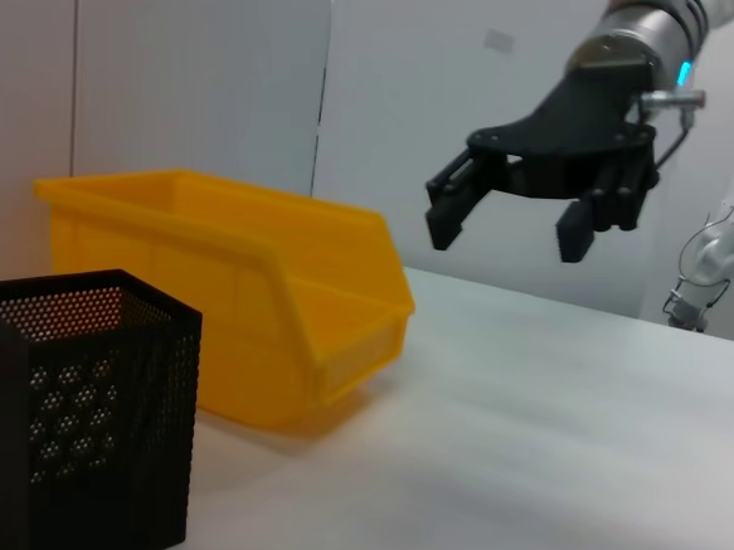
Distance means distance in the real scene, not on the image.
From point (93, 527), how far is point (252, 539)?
7.7 centimetres

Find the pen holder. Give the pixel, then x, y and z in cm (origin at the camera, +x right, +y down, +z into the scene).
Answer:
(84, 408), at (-10.7, 5.1, 29.3)

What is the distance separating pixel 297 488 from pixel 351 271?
0.178 m

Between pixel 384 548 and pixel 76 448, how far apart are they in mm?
152

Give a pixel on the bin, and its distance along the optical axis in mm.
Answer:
[223,295], 438 mm

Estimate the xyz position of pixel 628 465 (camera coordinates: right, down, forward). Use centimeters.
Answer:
(16.4, 11.9, 48.4)

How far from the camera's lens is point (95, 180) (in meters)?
0.519

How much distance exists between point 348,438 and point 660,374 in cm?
32.0

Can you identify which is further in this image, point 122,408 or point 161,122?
point 161,122

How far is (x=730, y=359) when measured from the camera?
0.715 metres

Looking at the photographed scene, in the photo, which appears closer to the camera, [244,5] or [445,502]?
[445,502]

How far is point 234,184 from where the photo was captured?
22.66 inches

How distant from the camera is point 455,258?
0.903 m

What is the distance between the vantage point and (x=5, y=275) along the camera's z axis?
523mm

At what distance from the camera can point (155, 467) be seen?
32.4cm

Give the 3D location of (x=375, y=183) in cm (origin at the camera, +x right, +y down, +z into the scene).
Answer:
(1.0, -10.9, 91.0)

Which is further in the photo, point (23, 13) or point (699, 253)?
point (699, 253)

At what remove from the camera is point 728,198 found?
77.93 inches

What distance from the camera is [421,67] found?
865 mm
